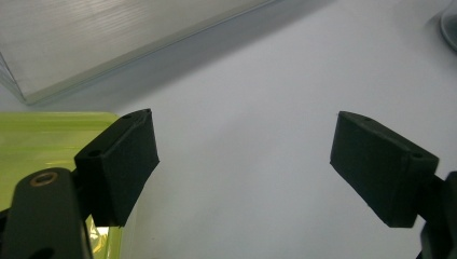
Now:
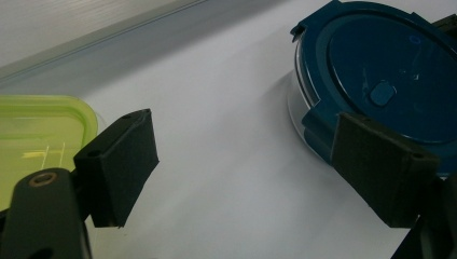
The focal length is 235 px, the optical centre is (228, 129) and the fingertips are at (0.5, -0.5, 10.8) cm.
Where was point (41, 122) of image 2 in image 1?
[81, 135]
